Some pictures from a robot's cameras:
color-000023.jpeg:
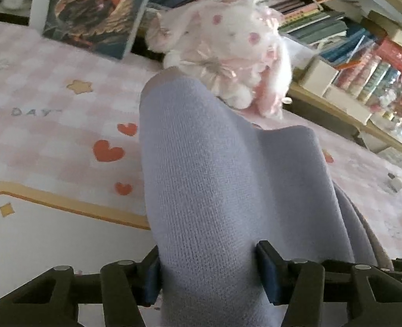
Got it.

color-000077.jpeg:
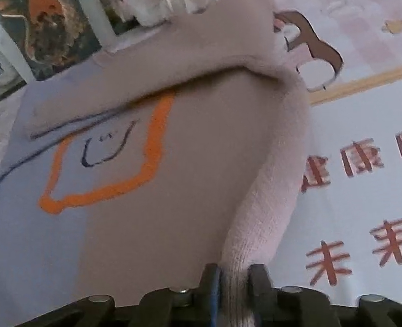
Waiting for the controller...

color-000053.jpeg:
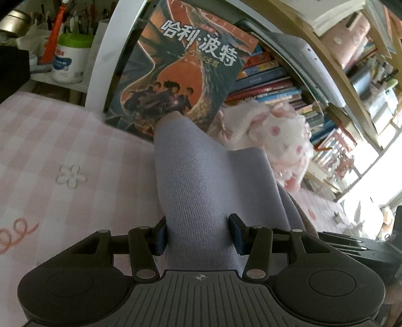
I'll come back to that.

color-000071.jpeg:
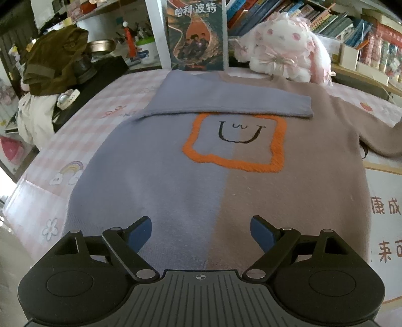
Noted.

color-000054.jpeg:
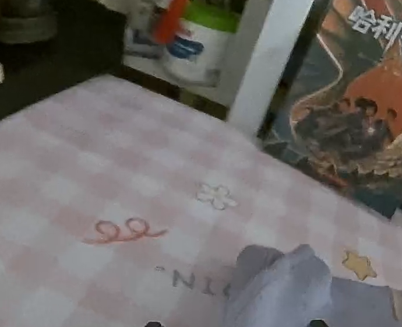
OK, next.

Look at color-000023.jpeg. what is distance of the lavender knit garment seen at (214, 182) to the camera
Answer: About 137mm.
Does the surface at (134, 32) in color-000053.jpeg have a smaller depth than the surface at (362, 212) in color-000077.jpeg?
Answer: Nope.
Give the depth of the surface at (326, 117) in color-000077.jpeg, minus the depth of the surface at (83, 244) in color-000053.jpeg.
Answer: 171mm.
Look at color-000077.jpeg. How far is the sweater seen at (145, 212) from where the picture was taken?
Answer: About 249mm.
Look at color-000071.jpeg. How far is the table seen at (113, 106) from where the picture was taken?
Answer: About 392mm.
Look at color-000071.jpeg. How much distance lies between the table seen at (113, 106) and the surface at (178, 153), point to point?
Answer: About 273mm.
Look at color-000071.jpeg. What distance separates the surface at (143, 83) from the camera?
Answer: About 457mm.
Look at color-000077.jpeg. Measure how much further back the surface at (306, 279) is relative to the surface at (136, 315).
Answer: About 96mm.
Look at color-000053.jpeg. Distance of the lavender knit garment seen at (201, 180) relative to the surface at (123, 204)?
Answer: About 110mm.
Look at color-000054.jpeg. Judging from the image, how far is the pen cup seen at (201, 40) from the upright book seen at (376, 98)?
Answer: About 236mm.
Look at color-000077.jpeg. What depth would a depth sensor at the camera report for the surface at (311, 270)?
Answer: About 177mm.
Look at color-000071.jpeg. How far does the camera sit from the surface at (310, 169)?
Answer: About 198mm.
